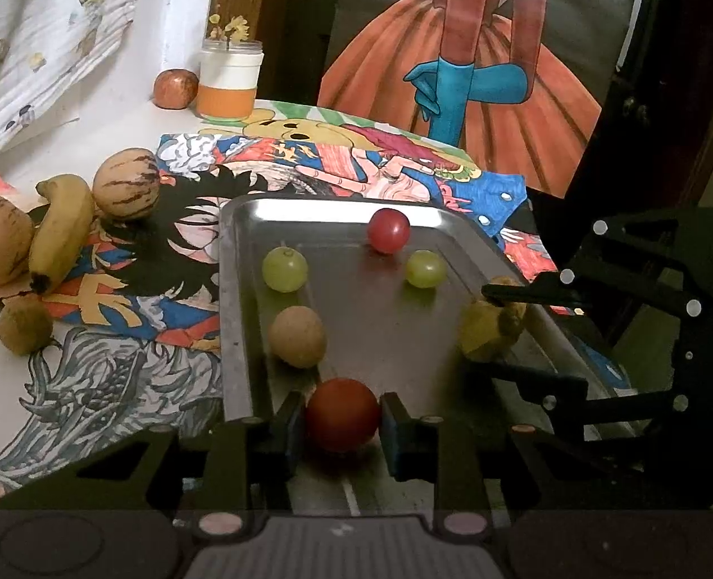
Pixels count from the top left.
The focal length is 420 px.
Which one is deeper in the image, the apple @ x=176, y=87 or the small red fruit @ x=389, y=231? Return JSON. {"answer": "apple"}
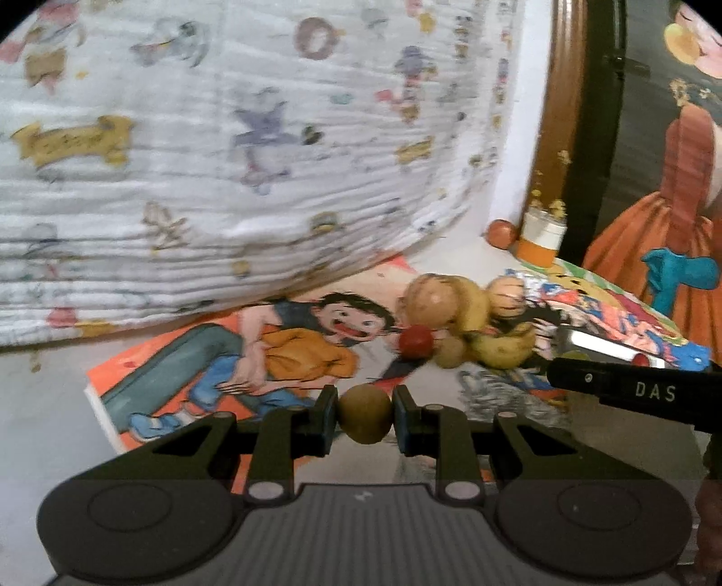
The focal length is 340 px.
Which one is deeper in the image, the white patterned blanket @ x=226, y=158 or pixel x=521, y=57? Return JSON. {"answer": "pixel x=521, y=57"}
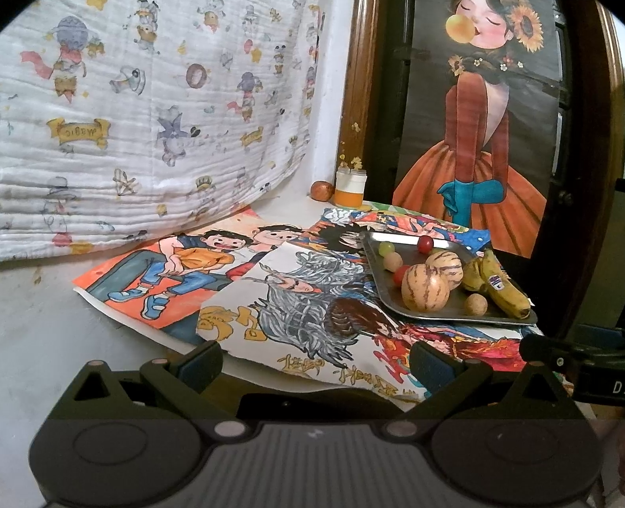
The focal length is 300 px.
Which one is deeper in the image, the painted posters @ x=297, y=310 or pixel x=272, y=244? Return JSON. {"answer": "pixel x=272, y=244"}
